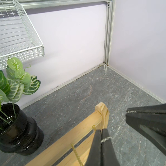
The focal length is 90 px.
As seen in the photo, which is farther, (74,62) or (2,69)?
(74,62)

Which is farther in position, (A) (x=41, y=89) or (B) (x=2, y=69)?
(A) (x=41, y=89)

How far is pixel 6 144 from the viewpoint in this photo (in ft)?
1.06

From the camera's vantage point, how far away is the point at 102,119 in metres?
0.16

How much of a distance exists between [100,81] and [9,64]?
17.42 inches

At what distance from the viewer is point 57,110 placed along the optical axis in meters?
0.50

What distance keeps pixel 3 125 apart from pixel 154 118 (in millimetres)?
384

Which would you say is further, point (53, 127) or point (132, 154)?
point (53, 127)

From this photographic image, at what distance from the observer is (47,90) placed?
59.7 cm

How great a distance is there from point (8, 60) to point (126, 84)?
55.4 centimetres

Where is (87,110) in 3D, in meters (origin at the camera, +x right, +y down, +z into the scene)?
(0.025, 0.131, 0.477)

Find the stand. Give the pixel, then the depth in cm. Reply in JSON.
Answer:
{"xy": [103, 116], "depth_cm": 15.6}

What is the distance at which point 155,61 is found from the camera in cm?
44.0

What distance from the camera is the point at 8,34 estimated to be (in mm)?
385

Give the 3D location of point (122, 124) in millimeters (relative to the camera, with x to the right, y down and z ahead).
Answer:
(185, 179, 403)

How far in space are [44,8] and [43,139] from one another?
1.615 ft

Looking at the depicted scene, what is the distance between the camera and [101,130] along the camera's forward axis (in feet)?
0.30

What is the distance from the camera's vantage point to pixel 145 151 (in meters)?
0.33
